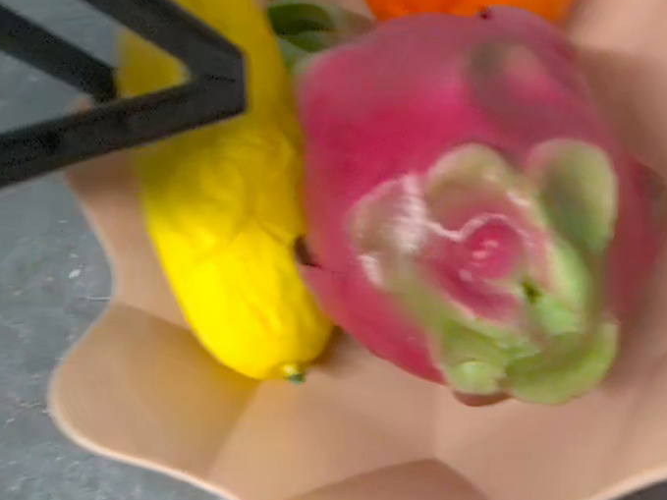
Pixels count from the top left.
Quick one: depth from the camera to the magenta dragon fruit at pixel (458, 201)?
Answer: 129 mm
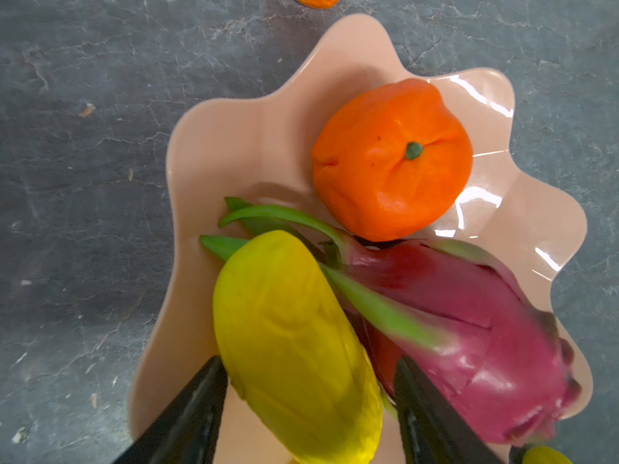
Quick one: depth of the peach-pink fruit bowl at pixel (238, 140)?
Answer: 115 mm
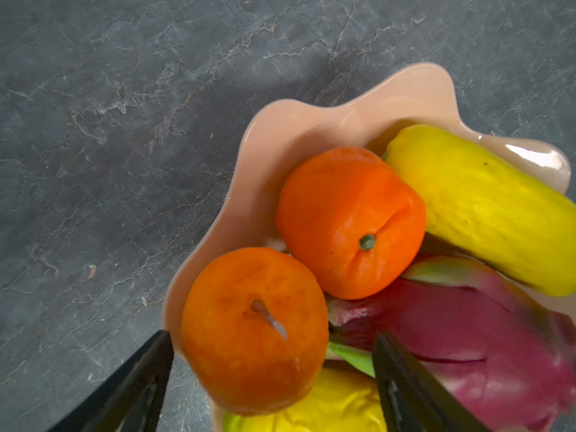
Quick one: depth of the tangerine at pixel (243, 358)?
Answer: 82 mm
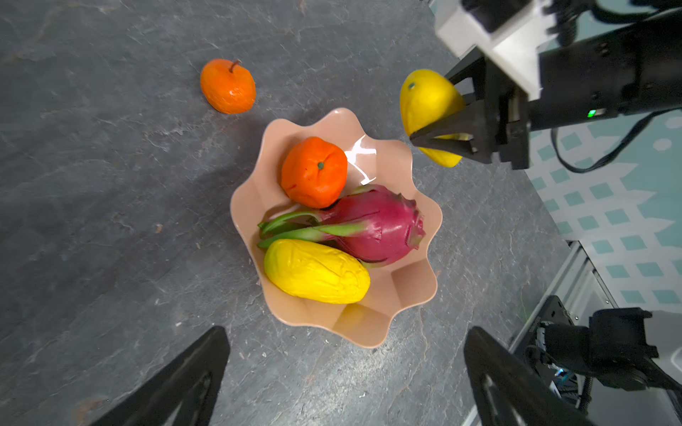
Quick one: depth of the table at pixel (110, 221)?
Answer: 226 mm
